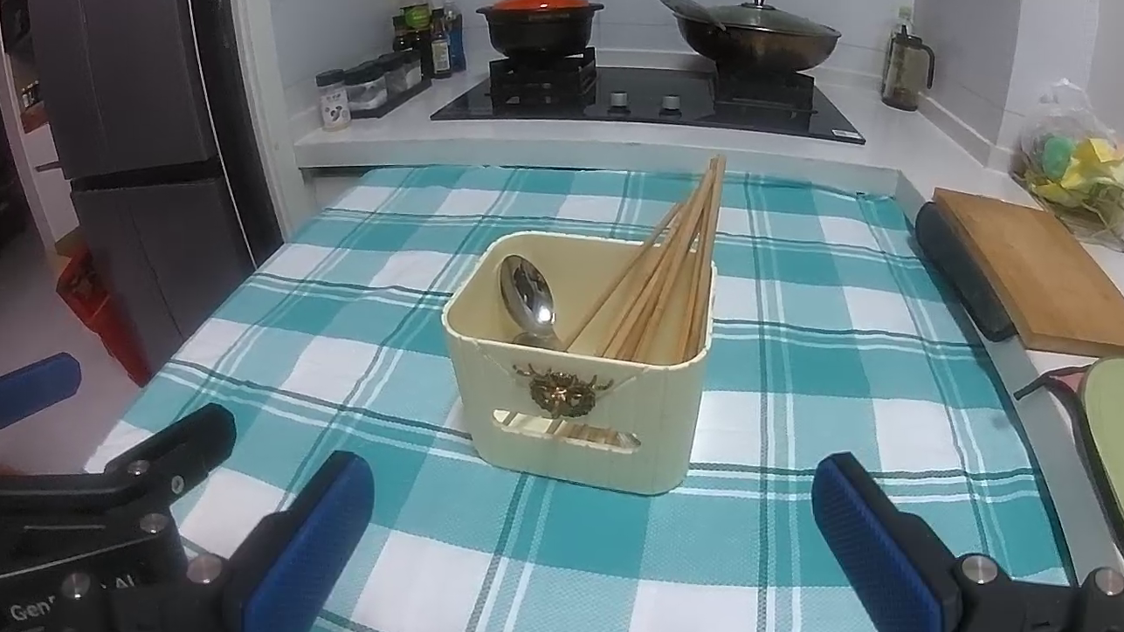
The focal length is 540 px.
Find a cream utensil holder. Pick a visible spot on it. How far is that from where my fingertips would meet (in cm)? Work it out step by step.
Where the fingertips would meet: pixel (594, 443), depth ~ 12.9 cm
Cream utensil holder: pixel (534, 402), depth ~ 31.7 cm
Forward = object depth - fingertip depth = 31.7 - 12.9 = 18.8 cm
Right of the fingertips ~ -3.5 cm
Down from the fingertips ~ 2.8 cm
Distance = sqrt(forward**2 + right**2 + down**2) = sqrt(18.8**2 + (-3.5)**2 + 2.8**2) = 19.3 cm
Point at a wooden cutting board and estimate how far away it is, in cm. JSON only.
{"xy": [1014, 245], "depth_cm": 47.1}
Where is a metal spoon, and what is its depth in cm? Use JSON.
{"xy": [528, 296], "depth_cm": 40.0}
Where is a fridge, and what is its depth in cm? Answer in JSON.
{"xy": [198, 206], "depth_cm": 90.5}
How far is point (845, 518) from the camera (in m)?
0.100
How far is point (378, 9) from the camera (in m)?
1.033
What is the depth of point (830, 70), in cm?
114.6
